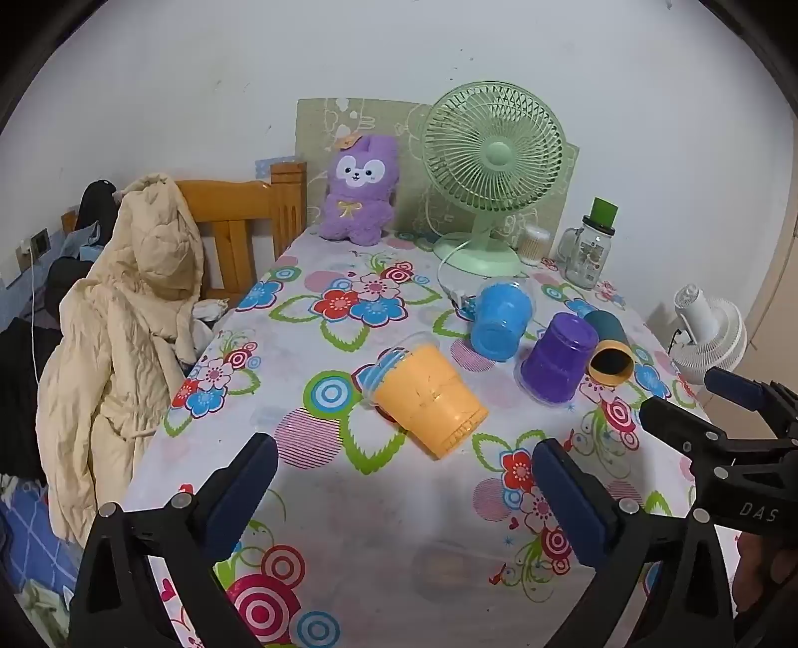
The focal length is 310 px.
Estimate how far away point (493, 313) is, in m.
0.314
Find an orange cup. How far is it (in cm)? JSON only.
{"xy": [414, 383], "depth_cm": 21.6}
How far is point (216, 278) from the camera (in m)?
0.692
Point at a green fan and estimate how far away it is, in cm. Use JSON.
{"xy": [492, 142], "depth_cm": 33.5}
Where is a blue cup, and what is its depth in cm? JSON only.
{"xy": [502, 313], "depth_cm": 31.3}
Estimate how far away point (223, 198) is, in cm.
53.3
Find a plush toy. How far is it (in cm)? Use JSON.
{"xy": [364, 172], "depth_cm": 48.5}
